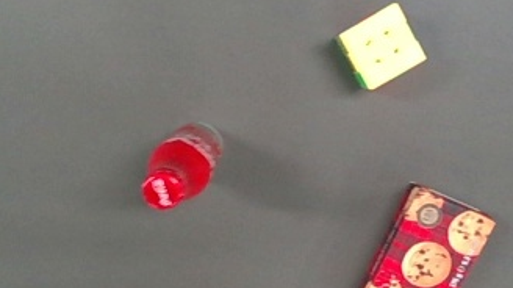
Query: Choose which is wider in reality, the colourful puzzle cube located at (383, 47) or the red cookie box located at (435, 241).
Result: The red cookie box.
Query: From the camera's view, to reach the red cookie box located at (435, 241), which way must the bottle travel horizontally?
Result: Right.
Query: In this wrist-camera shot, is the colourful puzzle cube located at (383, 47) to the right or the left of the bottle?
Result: Right.
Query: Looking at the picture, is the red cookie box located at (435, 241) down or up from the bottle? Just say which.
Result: Down.
